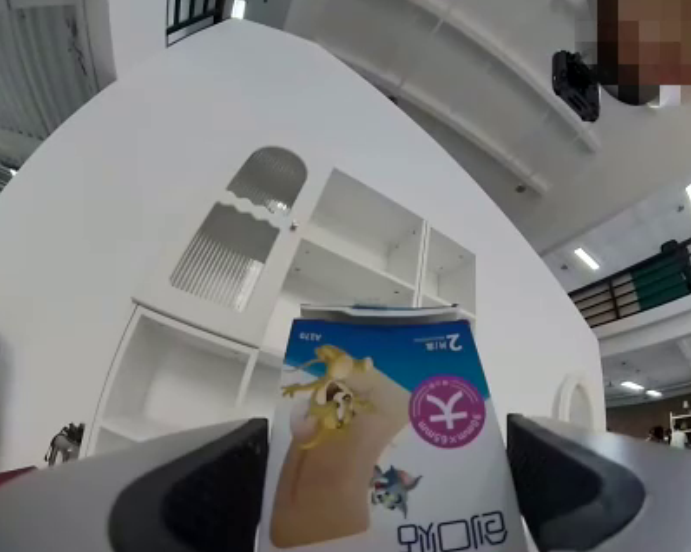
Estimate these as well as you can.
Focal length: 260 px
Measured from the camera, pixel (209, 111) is 117.5 cm away.
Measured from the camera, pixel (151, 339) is 59.9 cm away.
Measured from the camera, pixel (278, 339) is 83.3 cm away.
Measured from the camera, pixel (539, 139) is 402.1 cm away.
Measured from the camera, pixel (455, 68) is 365.6 cm away.
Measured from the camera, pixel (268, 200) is 72.9 cm away.
